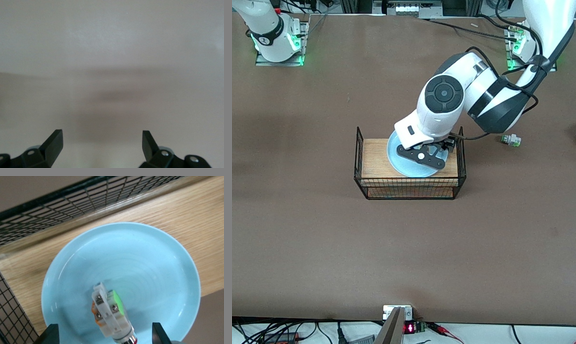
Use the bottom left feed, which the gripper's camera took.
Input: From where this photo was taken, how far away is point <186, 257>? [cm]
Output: 18.4 centimeters
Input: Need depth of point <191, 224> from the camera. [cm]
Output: 19.0 centimeters
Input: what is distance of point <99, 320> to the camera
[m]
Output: 0.164 meters
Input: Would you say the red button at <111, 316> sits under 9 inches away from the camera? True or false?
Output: true
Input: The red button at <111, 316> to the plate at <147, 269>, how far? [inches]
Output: 2.9 inches
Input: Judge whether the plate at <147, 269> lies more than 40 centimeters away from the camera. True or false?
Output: false
